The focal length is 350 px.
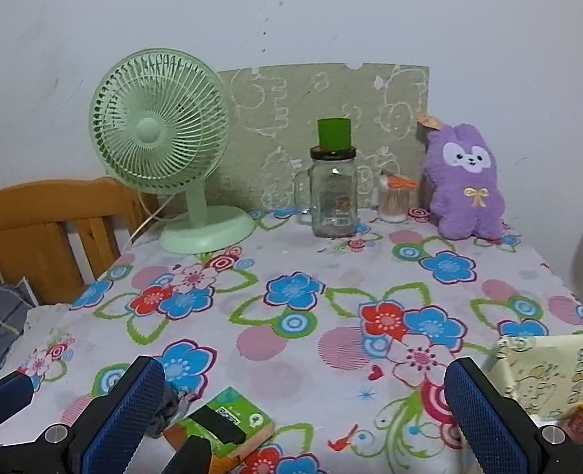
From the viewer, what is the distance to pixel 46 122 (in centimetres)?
65.3

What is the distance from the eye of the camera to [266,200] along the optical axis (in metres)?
0.70

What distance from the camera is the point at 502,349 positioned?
0.566 ft

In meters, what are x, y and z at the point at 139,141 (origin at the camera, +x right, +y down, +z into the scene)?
(-0.206, -0.132, 0.426)

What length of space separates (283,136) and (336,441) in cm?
54.1

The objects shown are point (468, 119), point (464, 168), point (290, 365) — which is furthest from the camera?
point (468, 119)

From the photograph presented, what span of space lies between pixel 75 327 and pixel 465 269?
534 mm

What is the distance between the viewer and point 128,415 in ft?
0.26

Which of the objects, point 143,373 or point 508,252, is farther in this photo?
point 508,252

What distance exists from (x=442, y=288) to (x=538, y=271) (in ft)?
0.58

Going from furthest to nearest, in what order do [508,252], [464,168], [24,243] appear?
[24,243], [464,168], [508,252]

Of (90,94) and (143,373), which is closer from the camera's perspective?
(143,373)

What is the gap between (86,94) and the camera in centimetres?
62.4

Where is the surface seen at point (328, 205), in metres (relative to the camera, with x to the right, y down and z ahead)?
(0.057, -0.049, 0.534)

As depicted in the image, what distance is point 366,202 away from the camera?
26.58 inches

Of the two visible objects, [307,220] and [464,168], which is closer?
[464,168]

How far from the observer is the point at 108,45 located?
0.58 meters

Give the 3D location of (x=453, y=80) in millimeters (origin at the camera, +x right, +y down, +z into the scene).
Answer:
(300, -301, 555)

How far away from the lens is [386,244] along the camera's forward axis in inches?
20.72

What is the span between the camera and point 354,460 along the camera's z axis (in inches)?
8.38

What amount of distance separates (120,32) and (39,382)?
0.65 m

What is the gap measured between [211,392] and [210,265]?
0.25 metres

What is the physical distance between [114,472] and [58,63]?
860 millimetres
